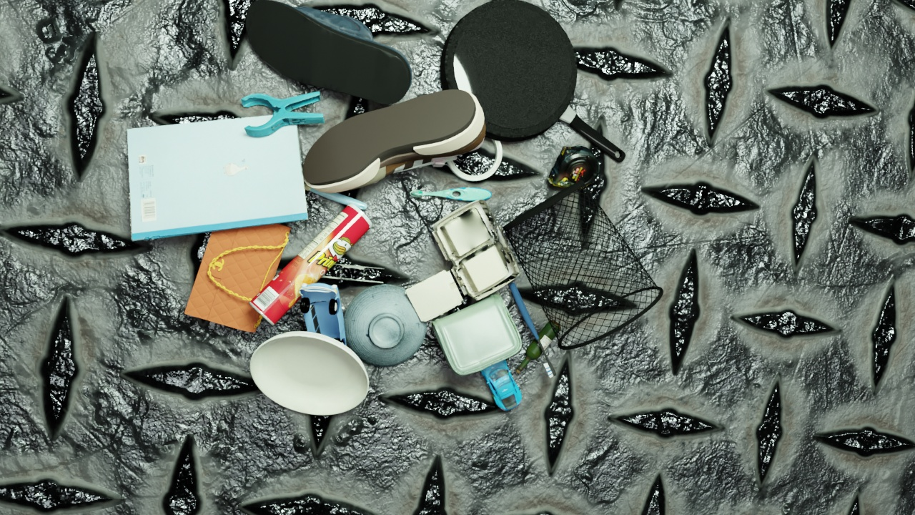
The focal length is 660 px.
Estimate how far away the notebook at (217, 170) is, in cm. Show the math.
Opposite edges: (128, 184), (302, 167)
True span across the view ≈ 26.3 cm
Apparent span = √((302 − 128)² + (184 − 167)²) = 175 px
Distance from the camera = focal length × true span / apparent span = 660 × 26.3 / 175 = 99.2 cm
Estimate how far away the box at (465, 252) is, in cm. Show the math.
Opposite edges: (406, 294), (506, 239)
True span across the view ≈ 18.4 cm
Apparent span = √((506 − 406)² + (294 − 239)²) = 114 px
Distance from the camera = focal length × true span / apparent span = 660 × 18.4 / 114 = 106.5 cm
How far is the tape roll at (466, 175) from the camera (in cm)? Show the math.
Opposite edges: (450, 169), (502, 146)
True span across the view ≈ 9.3 cm
Apparent span = √((502 − 450)² + (169 − 146)²) = 57 px
Distance from the camera = focal length × true span / apparent span = 660 × 9.3 / 57 = 107.7 cm
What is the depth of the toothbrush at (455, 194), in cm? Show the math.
Opposite edges: (410, 194), (491, 194)
True span across the view ≈ 13.2 cm
Apparent span = 491 − 410 = 81 px
Distance from the camera = focal length × true span / apparent span = 660 × 13.2 / 81 = 107.6 cm
